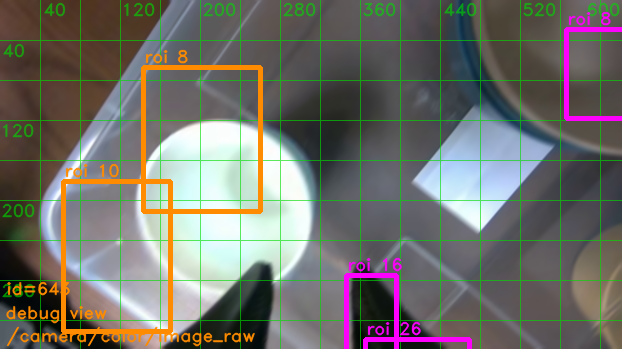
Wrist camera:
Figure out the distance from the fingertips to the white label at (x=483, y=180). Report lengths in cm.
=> 21.7
